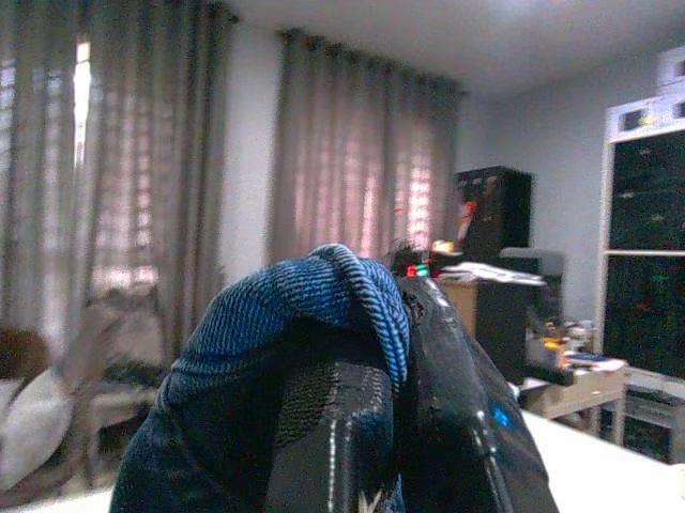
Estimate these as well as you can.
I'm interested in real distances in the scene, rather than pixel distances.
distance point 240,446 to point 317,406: 4 cm.
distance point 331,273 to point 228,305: 2 cm.
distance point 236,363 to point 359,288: 3 cm.
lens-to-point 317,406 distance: 6 cm.
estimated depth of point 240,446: 9 cm.
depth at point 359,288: 7 cm.
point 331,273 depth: 8 cm.
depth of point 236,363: 8 cm.
